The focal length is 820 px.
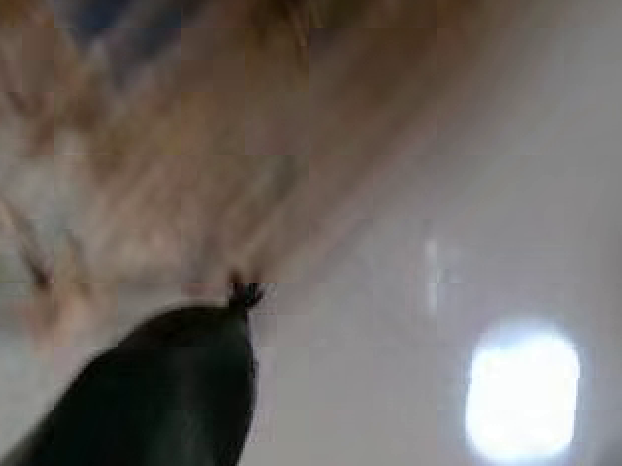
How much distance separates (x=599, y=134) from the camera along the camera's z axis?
80.2 centimetres

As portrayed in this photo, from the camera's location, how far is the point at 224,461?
0.093 m

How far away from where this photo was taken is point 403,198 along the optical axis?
0.848m

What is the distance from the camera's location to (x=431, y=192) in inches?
33.09

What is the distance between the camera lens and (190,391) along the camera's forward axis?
0.263ft

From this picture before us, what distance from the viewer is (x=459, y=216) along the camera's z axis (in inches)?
32.75

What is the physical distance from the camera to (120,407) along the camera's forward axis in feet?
0.243

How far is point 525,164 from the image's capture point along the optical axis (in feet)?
2.679
